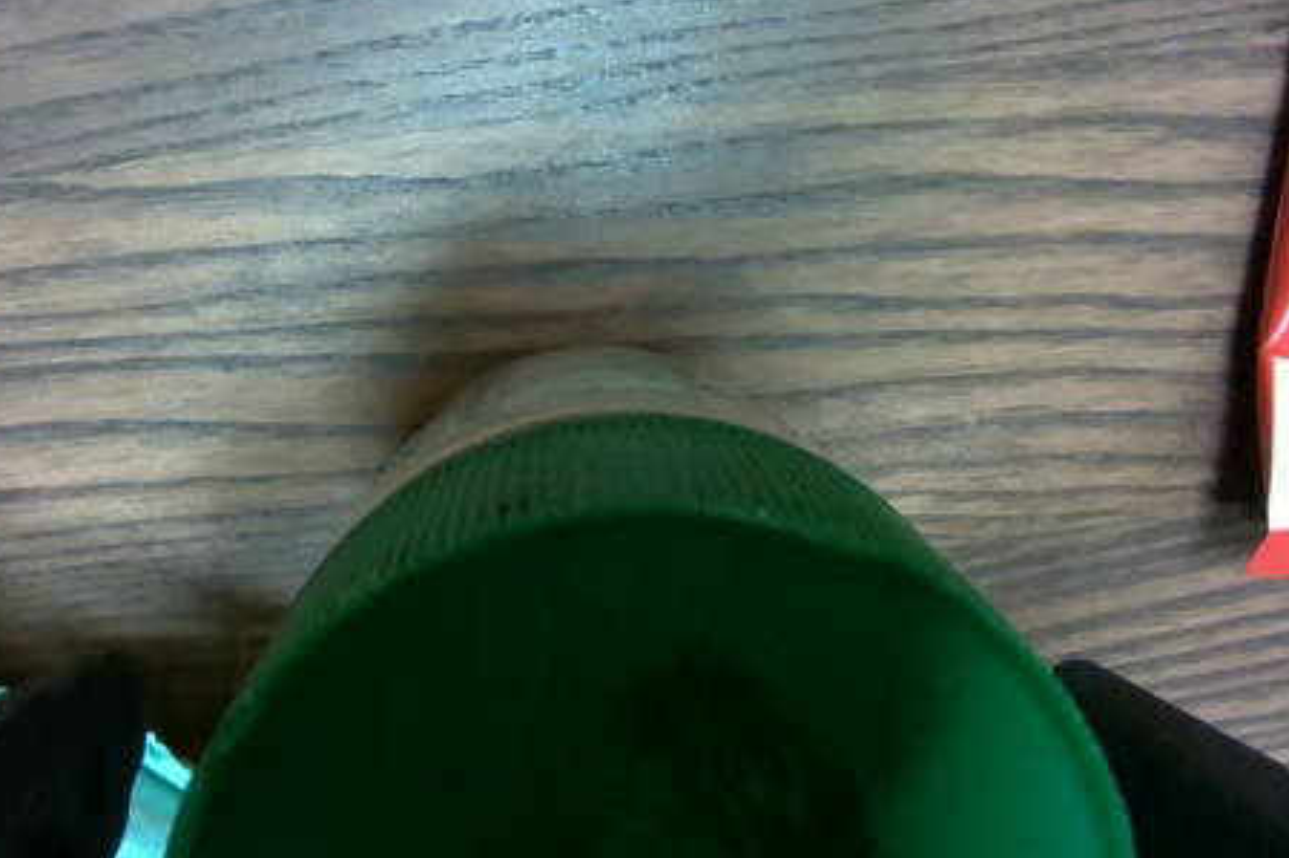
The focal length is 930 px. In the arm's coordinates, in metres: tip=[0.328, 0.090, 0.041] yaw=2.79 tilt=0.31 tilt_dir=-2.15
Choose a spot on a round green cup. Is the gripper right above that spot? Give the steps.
Round green cup: at (638, 667)
Going straight down, the gripper lands at: (572, 551)
Error right in the picture ≈ 0.000 m
Error up in the picture ≈ 0.020 m (measured in the arm's xy plane; from this camera angle, the point appears below the landing spot)
Picture right, in the arm's axes = (cos(yaw), sin(yaw)) = (cos(2.79), sin(2.79)) = (-0.939, 0.344)
Picture up, in the arm's axes = (-sin(yaw), cos(yaw)) = (-0.344, -0.939)
Move = error right · picture right + error up · picture up = 0.000 · (-0.939, 0.344) + 0.020 · (-0.344, -0.939) = (-0.007, -0.019) m
New position = tip + move = (0.328, 0.090) + (-0.007, -0.019) = (0.321, 0.071) m
Length of the move = √((-0.007)² + (-0.019)²) = 0.02025 m
Lined up (within 0.02 m)? 0.02025 ≥ 0.02, so no
